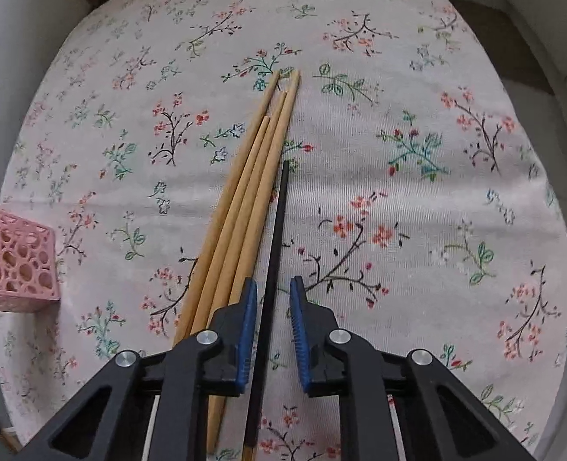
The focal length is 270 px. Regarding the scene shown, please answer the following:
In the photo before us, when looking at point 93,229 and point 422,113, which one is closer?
point 422,113

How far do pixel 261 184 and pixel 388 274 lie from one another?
79 mm

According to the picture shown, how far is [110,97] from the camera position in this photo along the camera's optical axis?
0.609 feet

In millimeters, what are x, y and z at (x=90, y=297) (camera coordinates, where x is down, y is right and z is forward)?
(50, -139, 151)

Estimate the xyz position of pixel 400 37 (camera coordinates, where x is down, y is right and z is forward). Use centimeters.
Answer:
(-13.7, 8.6, 14.1)

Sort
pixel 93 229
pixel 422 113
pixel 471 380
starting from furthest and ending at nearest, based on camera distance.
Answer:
pixel 93 229, pixel 422 113, pixel 471 380

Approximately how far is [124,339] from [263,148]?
0.15 meters

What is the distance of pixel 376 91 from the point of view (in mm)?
137

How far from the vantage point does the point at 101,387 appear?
0.155 ft

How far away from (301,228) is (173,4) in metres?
0.29

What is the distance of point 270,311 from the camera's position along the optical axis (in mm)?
126

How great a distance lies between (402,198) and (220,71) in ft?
0.49

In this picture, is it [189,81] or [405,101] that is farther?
[189,81]

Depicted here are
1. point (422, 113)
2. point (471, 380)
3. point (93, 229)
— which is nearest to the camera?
point (471, 380)

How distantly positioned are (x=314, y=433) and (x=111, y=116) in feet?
0.89

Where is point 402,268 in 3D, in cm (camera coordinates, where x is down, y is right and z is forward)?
(1.8, 5.7, 11.8)

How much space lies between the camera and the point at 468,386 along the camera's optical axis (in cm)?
9.5

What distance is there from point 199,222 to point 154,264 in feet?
0.13

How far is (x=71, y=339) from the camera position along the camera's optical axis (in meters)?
0.15

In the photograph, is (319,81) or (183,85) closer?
(319,81)

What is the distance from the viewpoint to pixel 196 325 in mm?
128

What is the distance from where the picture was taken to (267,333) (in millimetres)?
124

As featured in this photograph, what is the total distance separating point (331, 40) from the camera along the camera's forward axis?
0.493 ft
